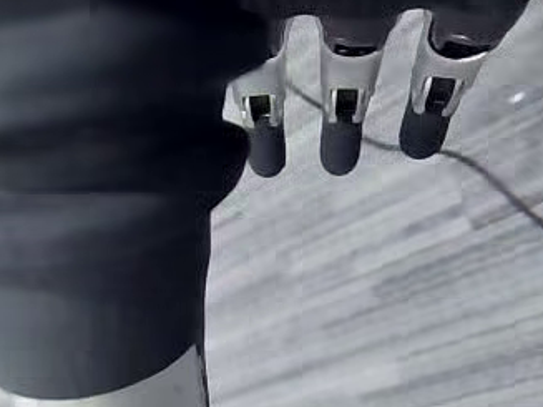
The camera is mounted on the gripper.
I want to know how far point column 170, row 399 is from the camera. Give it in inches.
2.2 inches

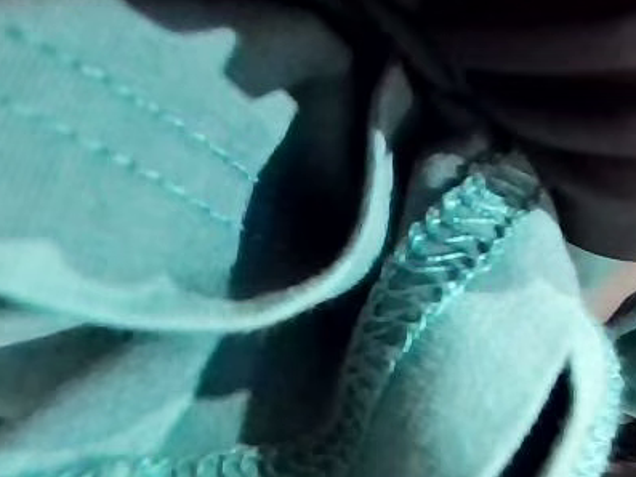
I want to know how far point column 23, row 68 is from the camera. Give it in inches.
2.6 inches

